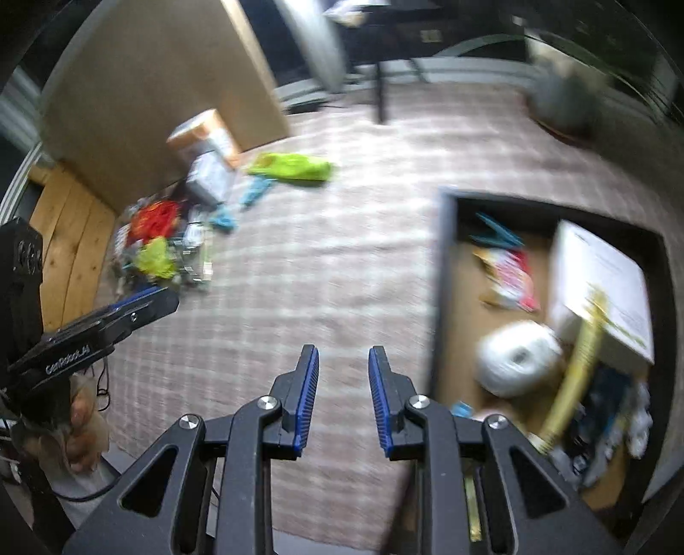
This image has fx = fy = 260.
What's the 3D distance the point at (479, 135) to the point at (231, 401)? -> 466 mm
What's the 3D distance the point at (209, 92) to the point at (301, 478)? -> 541 mm
What's the 3D distance the point at (379, 396) to the point at (335, 154)? -> 330 mm
Depth to the point at (231, 401), please. -> 264 mm
Which is closer: the point at (379, 396), the point at (335, 154)? -> The point at (379, 396)
Figure out whether the point at (301, 478) or the point at (479, 135) is nearer the camera. -> The point at (301, 478)
From this vantage point, how far off is the point at (209, 92)? -> 294 mm
